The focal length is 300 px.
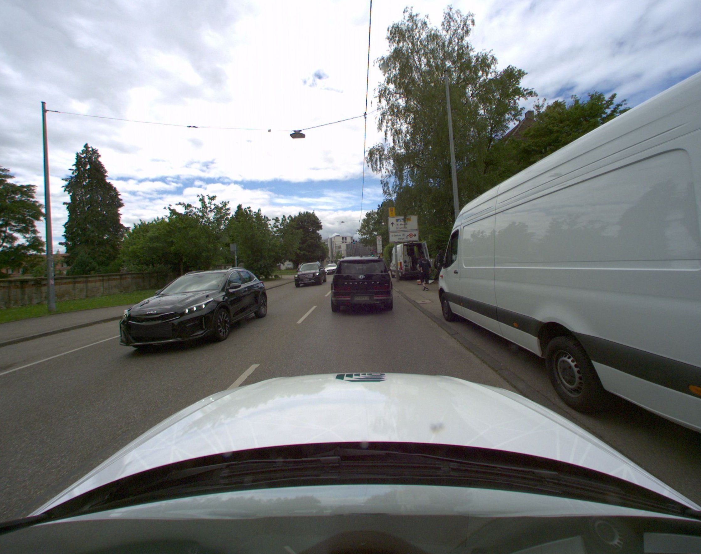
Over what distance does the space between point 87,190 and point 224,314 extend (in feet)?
165

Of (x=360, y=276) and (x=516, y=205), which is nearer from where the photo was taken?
(x=516, y=205)

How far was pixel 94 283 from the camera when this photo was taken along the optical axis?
18.2 m

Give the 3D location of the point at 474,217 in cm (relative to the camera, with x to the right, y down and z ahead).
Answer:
(215, -102, 511)

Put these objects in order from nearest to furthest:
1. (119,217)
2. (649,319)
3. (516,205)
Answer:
1. (649,319)
2. (516,205)
3. (119,217)

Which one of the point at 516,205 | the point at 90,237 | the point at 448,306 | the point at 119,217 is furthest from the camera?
the point at 119,217

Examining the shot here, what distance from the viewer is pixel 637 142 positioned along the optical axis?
2.08m

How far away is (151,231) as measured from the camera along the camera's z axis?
2271cm

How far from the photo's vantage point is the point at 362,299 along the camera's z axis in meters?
8.51

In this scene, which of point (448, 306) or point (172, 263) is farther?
point (172, 263)

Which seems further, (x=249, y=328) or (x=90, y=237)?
(x=90, y=237)

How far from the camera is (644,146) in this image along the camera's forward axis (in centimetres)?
202

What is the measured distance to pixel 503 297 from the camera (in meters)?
4.16

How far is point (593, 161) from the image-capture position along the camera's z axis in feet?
8.11

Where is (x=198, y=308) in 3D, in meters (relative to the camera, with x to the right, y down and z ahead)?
(-3.05, 0.61, 6.19)

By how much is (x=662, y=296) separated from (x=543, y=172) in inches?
70.1

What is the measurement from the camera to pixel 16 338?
802cm

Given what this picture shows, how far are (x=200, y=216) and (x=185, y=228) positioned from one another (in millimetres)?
1587

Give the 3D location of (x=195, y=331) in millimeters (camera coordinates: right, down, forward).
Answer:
(-3061, 1058, 6125)

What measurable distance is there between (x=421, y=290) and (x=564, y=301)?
11365mm

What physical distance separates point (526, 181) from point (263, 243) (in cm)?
2826

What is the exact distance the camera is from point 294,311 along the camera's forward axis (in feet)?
31.7

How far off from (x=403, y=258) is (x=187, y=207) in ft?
45.3
